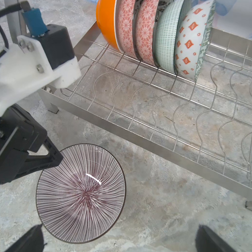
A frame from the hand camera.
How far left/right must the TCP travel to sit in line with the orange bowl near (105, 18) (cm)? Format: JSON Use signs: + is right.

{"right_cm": -2}

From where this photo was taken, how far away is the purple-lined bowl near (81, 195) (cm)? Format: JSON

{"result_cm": 24}

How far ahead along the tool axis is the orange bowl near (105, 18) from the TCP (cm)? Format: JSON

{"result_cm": 28}

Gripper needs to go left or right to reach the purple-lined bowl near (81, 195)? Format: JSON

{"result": "left"}

